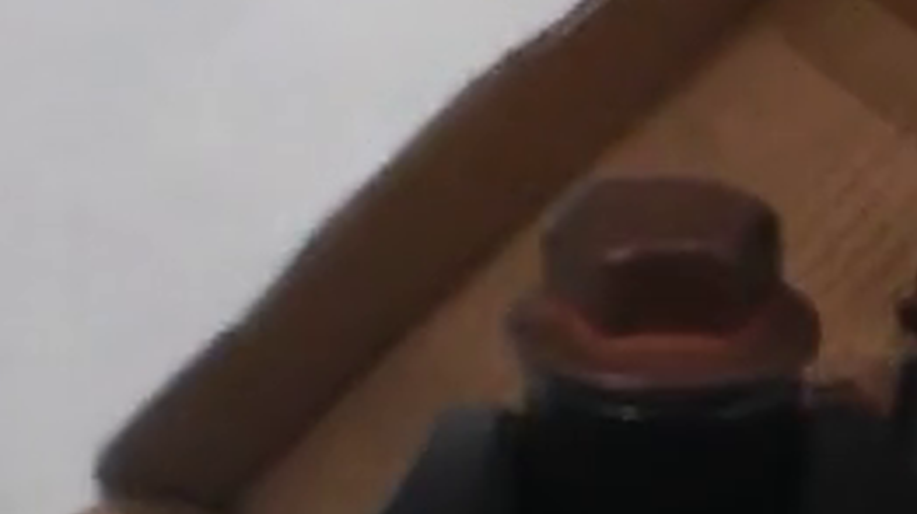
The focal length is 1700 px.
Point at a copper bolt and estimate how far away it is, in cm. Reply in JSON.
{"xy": [663, 291], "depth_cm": 10.4}
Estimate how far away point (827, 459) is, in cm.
10.7
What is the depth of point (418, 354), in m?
0.260
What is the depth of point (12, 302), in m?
0.264
